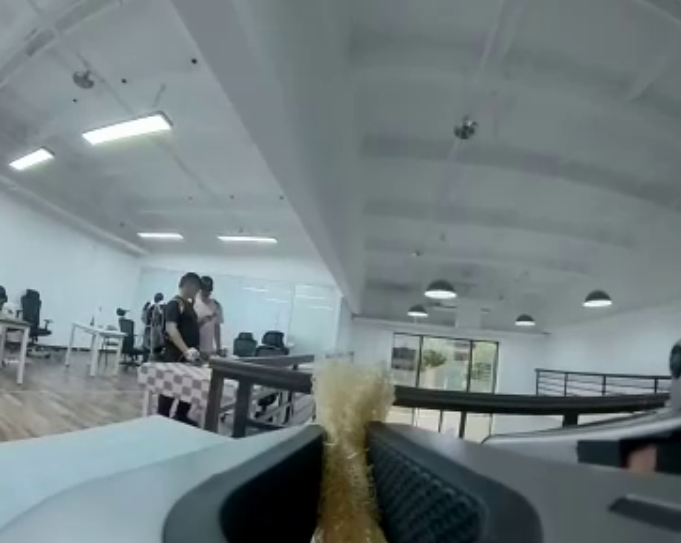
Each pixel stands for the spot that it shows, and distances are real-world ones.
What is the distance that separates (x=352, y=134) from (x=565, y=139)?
2.44 m

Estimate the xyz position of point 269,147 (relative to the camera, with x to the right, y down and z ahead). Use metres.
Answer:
(-0.382, -0.677, 1.464)

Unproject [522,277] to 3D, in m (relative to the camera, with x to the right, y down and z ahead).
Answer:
(3.992, 0.082, 5.600)

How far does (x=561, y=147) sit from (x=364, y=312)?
4896 millimetres

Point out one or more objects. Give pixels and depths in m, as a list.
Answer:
- sponge (352, 483): 0.094 m

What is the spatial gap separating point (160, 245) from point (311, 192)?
4.71 metres

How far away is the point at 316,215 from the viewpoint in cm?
223.2

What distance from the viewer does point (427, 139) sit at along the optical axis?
10.108 feet

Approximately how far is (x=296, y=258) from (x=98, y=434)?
4993 mm

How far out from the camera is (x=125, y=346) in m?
4.02

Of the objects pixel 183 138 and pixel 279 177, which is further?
pixel 183 138

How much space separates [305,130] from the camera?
163.4cm

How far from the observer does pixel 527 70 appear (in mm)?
1961

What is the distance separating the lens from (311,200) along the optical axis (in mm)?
2012

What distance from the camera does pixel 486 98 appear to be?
238.3cm

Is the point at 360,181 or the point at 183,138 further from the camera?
the point at 360,181

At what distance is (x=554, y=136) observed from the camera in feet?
8.43

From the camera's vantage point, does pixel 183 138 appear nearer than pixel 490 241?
Yes
